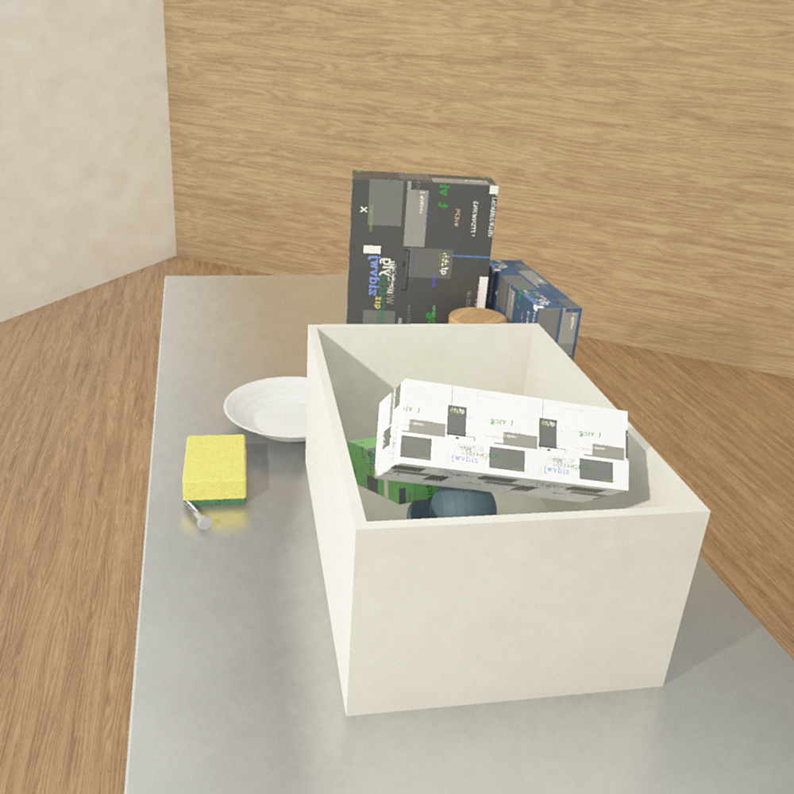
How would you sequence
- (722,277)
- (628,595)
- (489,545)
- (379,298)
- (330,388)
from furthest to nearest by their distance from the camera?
(722,277)
(379,298)
(330,388)
(628,595)
(489,545)

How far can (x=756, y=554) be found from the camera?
219.1 cm

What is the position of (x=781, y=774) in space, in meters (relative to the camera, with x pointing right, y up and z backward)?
(0.280, -0.275, -0.599)

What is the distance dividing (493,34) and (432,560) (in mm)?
3127

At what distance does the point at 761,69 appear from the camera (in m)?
2.955

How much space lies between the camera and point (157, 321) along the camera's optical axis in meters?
3.422

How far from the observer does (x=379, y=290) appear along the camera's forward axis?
110.0 centimetres

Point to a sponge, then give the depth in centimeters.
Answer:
[215,470], 86.8 centimeters

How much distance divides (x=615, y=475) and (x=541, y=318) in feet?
1.308

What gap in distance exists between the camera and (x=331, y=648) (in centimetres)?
68.6

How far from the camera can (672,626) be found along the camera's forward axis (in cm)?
64.3

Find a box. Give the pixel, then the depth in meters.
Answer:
(501, 443), 0.619 meters

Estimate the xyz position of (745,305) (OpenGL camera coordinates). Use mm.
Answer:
(1388, 366, -3281)

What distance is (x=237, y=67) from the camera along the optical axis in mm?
3747

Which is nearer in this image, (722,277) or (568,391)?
(568,391)

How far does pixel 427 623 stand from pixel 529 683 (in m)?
0.111

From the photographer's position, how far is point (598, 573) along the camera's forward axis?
23.81 inches

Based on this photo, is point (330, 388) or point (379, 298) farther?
point (379, 298)

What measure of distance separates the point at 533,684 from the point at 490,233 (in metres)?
0.615
